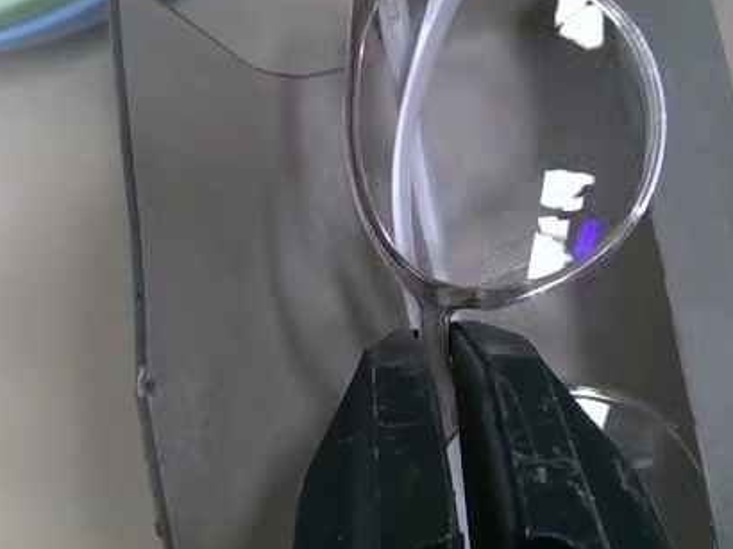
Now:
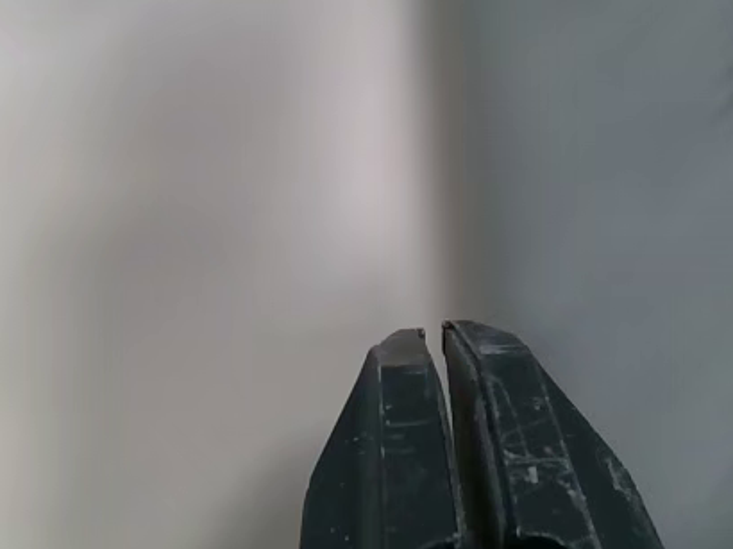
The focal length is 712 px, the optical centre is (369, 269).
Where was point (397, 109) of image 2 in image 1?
hidden
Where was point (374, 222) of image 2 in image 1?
hidden
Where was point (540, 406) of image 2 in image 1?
on the gripper
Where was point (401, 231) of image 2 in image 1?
hidden
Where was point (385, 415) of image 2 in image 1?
on the gripper
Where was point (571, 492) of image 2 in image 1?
on the gripper
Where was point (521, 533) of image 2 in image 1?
on the gripper
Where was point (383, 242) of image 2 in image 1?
hidden
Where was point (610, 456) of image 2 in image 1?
on the gripper
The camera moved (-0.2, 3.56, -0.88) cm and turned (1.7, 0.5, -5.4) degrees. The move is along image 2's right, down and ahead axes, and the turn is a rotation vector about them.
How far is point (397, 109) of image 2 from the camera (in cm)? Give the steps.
Match in image 1: hidden, so can't triangulate
Estimated depth ≈ 15.9 cm
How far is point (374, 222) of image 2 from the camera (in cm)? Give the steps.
Match in image 1: hidden, so can't triangulate
Estimated depth ≈ 15.6 cm
